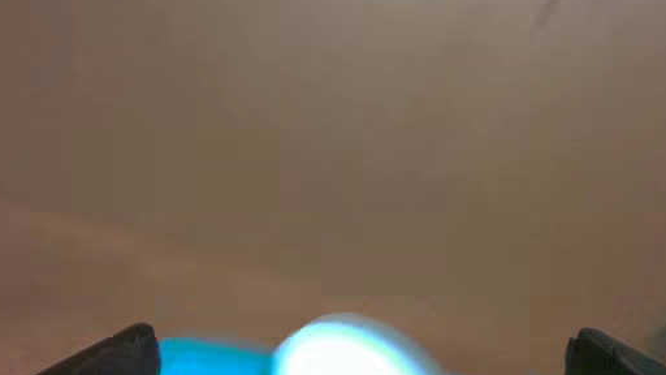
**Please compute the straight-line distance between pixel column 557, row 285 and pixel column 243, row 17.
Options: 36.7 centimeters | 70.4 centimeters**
70.4 centimeters

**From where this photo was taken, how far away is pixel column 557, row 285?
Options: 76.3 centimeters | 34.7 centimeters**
76.3 centimeters

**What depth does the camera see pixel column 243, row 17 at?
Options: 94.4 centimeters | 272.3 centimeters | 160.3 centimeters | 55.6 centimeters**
55.6 centimeters

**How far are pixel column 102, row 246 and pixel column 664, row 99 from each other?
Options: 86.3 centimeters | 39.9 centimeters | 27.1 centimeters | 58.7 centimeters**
86.3 centimeters

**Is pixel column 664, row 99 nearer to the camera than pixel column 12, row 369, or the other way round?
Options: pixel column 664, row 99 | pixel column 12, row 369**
pixel column 12, row 369

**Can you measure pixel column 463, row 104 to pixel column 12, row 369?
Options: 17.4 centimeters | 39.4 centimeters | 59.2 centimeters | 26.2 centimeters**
59.2 centimeters

